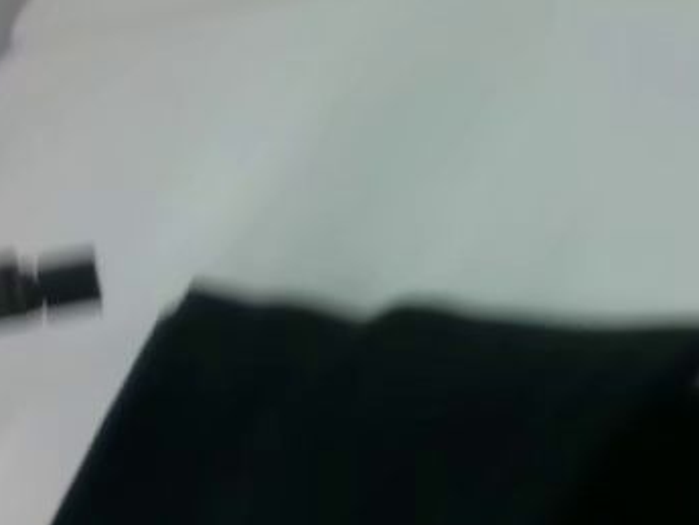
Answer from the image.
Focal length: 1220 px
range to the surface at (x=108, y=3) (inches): 29.7
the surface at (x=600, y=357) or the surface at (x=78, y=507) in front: surface at (x=600, y=357)
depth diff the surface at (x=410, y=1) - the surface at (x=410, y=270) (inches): 4.3
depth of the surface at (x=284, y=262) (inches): 18.3
